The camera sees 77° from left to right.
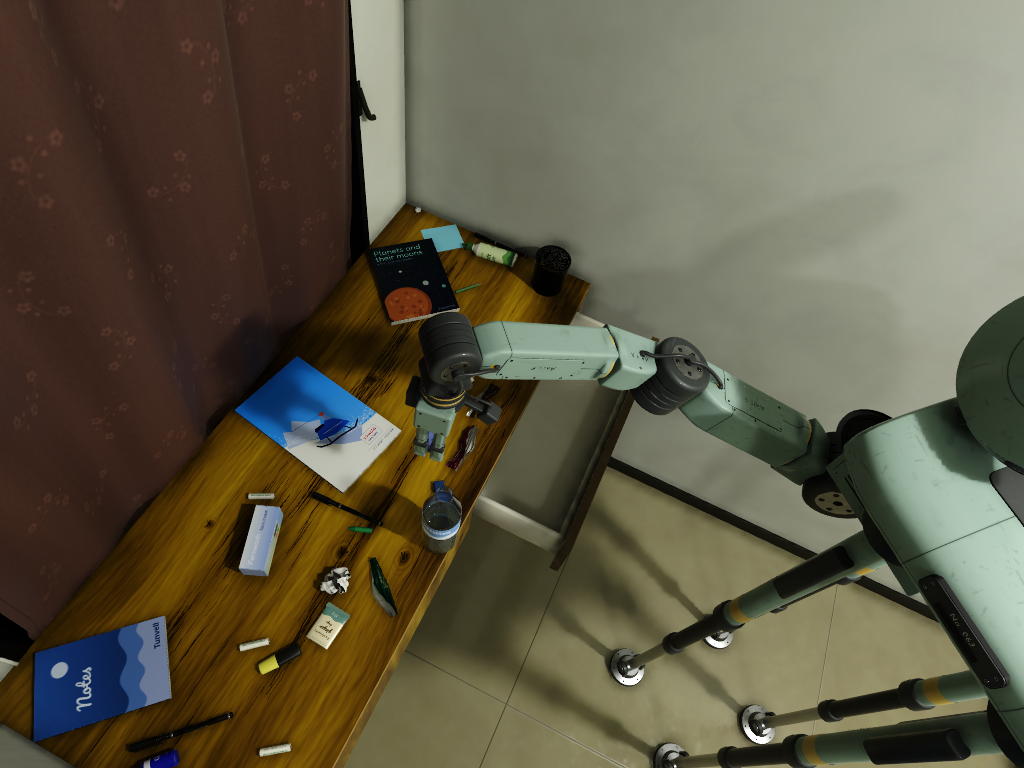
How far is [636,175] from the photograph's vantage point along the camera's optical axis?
1.252 metres

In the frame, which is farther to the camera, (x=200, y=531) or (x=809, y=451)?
(x=200, y=531)

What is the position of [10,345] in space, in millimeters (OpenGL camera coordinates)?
(-563, 43, -724)

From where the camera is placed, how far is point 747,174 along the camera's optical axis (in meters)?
1.153

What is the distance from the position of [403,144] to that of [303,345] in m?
0.503

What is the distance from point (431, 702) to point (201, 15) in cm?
160.0

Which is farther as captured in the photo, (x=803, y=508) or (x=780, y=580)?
(x=803, y=508)

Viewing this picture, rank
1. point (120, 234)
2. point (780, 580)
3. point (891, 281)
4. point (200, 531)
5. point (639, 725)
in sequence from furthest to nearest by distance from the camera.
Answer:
point (639, 725) → point (891, 281) → point (200, 531) → point (780, 580) → point (120, 234)

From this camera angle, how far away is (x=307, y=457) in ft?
3.935

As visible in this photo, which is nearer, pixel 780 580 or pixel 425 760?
pixel 780 580

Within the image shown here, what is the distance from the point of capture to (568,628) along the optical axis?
1845mm

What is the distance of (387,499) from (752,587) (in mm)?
1317

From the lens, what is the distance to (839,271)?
4.011 ft

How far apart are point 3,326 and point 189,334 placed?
1.149ft

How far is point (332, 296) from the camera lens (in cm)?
141.0

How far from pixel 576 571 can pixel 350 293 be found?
107.0cm

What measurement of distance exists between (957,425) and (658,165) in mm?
687

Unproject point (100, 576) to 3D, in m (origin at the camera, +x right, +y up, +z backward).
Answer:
(-0.671, -0.314, -1.054)

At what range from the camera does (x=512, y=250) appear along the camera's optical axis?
5.054ft

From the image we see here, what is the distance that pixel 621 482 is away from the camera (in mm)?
2110

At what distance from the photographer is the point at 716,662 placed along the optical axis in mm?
1849

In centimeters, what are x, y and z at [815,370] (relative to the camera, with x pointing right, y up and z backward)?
(67.5, 3.0, -143.7)

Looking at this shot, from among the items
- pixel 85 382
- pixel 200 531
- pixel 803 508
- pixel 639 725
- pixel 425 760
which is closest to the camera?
pixel 85 382
